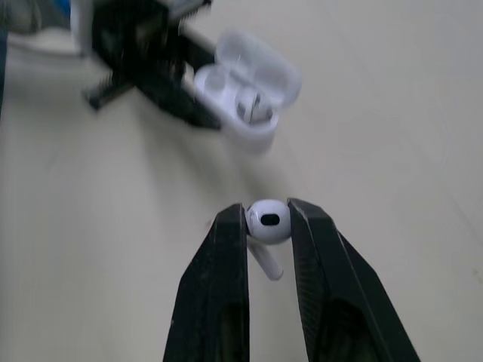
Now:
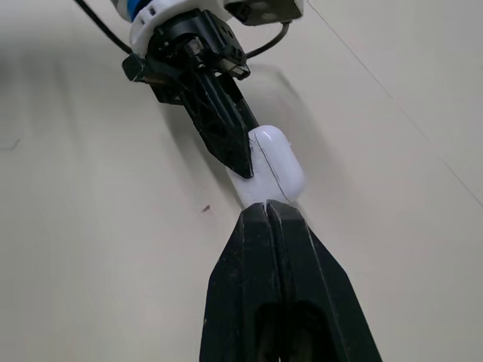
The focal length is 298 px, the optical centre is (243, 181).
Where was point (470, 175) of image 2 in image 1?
[458, 204]
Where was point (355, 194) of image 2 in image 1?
[337, 222]
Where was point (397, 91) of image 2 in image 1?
[394, 119]
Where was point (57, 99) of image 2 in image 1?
[84, 131]
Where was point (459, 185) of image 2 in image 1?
[445, 215]
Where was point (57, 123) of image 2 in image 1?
[83, 152]
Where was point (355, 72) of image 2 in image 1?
[354, 100]
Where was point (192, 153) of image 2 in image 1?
[193, 180]
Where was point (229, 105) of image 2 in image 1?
moved
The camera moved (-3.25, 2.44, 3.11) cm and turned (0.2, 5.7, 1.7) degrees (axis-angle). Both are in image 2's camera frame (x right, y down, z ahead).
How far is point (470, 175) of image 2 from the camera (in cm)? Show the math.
In image 1: (458, 204)
Lens distortion: small
Corrected for the turn = (458, 204) rotated by (-0.2, -5.7, -1.7) degrees = (416, 198)
Parallax in x = 416 - 470 = -54 px
Pixels from centre = 416 - 243 = 173 px
Depth = (focal length * move right - pixels from centre * move ahead) / parallax = (298 * (-3.25) - 173 * 3.11) / (-54) = (-968.5 - 538.03) / (-54) = -1506.53 / (-54) = 27.9 cm
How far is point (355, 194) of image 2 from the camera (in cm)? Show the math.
In image 1: (337, 222)
Lens distortion: small
Corrected for the turn = (337, 222) rotated by (-0.2, -5.7, -1.7) degrees = (306, 220)
Parallax in x = 306 - 355 = -49 px
Pixels from centre = 306 - 243 = 63 px
Depth = (focal length * move right - pixels from centre * move ahead) / parallax = (298 * (-3.25) - 63 * 3.11) / (-49) = (-968.5 - 195.93) / (-49) = -1164.43 / (-49) = 23.8 cm
